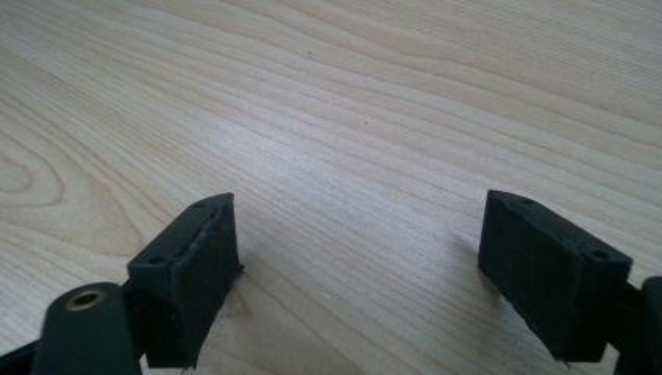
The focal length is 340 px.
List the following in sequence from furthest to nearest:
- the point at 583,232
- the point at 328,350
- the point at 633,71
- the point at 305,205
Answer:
the point at 633,71 > the point at 305,205 > the point at 328,350 > the point at 583,232

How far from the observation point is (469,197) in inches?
4.50

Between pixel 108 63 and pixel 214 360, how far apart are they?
0.438ft

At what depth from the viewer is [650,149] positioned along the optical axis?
124 millimetres

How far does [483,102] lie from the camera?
13.5 cm

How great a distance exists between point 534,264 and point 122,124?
143 mm

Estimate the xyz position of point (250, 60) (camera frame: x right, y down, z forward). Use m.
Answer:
(-0.035, -0.056, 0.148)

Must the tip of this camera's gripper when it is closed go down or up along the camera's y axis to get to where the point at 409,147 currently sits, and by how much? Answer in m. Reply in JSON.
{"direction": "up", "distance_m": 0.021}

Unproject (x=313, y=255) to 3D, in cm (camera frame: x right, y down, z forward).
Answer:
(-0.5, 2.1, 10.5)

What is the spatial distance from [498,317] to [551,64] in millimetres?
114

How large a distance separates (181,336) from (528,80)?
0.503ft

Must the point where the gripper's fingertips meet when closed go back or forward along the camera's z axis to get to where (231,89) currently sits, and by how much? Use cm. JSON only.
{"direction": "forward", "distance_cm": 2.7}

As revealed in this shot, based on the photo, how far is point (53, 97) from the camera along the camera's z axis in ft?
0.45

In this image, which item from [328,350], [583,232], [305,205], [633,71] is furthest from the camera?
[633,71]

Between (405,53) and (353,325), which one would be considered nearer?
(353,325)

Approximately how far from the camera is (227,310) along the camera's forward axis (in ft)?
0.32

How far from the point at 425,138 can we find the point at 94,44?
0.15 meters

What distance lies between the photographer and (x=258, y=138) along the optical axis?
4.99 inches

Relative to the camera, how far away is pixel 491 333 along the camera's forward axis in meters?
0.09

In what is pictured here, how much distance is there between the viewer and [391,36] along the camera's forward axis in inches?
6.11

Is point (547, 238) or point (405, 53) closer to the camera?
point (547, 238)

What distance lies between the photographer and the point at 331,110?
5.25 inches

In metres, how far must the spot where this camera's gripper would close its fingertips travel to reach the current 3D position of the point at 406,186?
0.02

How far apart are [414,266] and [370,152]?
0.04m

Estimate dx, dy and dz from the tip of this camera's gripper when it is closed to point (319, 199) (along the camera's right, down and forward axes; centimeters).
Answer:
(-1.3, -0.3, 0.2)

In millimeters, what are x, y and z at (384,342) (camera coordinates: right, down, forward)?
(15, 42, 92)

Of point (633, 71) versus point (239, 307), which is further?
point (633, 71)
